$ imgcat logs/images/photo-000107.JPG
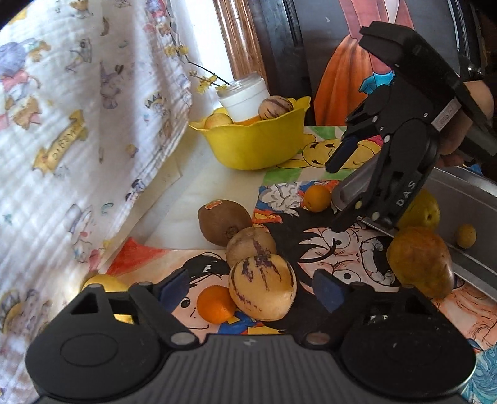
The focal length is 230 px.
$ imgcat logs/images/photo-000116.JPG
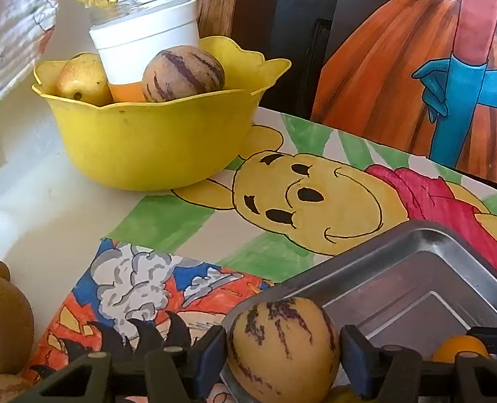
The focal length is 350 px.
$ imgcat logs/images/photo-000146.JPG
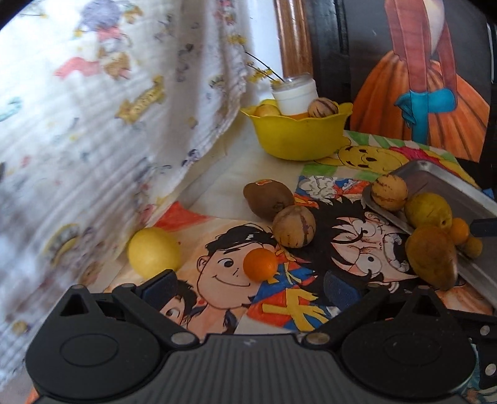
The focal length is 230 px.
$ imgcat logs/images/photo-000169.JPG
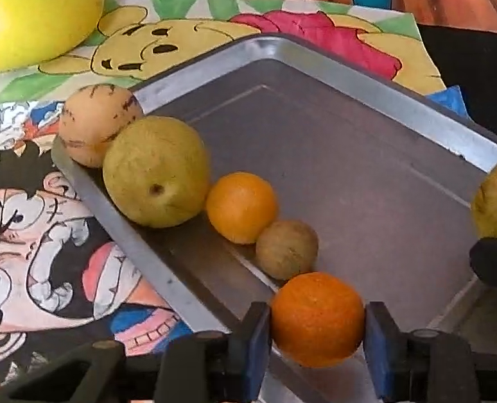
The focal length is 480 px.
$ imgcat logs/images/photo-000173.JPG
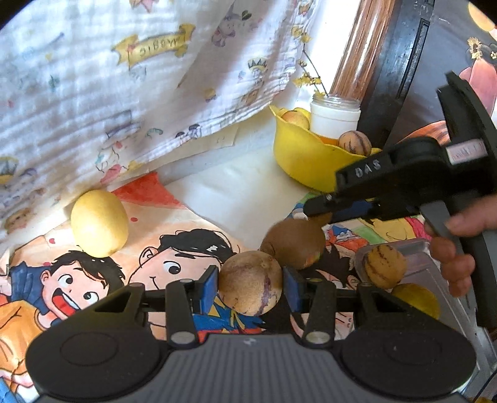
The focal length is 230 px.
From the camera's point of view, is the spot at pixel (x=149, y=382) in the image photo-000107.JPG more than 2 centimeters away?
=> yes
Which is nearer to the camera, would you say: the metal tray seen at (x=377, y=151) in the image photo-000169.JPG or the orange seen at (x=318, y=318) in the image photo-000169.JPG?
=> The orange, it seems.
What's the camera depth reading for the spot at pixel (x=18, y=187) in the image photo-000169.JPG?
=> 27.2 centimeters, roughly.
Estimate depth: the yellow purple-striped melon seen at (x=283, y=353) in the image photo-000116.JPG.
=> Its depth is about 12.4 centimeters.
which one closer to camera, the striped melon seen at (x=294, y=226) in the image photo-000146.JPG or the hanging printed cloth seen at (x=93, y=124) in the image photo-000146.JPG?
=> It looks like the hanging printed cloth is nearer.
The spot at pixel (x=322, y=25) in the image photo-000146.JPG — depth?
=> I'd estimate 52.3 centimeters.
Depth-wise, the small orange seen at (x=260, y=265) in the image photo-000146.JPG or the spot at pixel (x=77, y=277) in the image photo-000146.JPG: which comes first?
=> The spot at pixel (x=77, y=277) in the image photo-000146.JPG is the nearer one.
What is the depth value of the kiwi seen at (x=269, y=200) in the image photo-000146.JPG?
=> 26.9 centimeters or so.
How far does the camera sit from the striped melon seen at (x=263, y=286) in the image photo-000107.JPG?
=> About 15.5 centimeters.
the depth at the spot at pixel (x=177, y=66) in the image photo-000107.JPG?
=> The depth is 32.1 centimeters.
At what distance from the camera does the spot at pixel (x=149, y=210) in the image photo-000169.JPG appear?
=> Close to 21.5 centimeters.
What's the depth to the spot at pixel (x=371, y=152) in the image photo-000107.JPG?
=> Close to 38.3 centimeters.
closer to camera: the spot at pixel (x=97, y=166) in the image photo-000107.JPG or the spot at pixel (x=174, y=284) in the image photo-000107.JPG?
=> It looks like the spot at pixel (x=174, y=284) in the image photo-000107.JPG is nearer.
